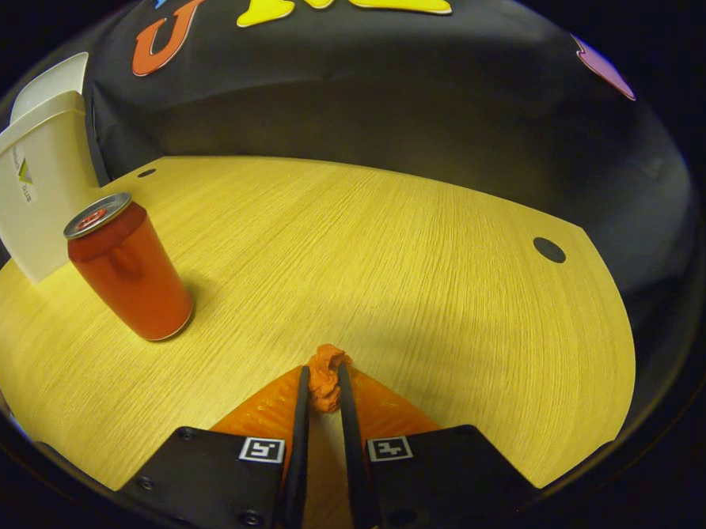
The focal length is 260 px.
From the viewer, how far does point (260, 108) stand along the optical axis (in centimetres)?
36.3

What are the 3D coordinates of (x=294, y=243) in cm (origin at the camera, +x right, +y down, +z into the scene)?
(-5.8, -2.3, 24.5)

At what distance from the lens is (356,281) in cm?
21.1

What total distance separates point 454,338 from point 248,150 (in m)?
0.540

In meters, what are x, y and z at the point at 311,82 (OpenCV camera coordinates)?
(-0.055, -0.334, 0.303)

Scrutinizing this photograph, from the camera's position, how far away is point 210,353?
14.5cm

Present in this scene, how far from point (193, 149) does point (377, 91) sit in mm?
486

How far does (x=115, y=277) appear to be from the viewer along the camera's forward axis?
0.311 feet

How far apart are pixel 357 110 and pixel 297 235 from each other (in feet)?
0.877

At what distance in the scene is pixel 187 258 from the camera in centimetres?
21.9

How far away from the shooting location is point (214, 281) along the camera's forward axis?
0.650 ft

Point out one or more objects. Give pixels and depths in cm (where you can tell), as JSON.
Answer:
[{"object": "crumpled paper", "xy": [324, 376], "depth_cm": 12.7}, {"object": "pop can", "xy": [128, 269], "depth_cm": 10.1}, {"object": "white garbage bin", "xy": [35, 188]}]

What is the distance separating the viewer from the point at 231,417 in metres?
0.076

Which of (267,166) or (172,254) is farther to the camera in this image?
(267,166)

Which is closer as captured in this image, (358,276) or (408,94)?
(358,276)

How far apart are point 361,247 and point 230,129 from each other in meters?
0.436

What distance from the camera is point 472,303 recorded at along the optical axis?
19.8 centimetres

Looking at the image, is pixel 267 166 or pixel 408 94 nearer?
pixel 408 94
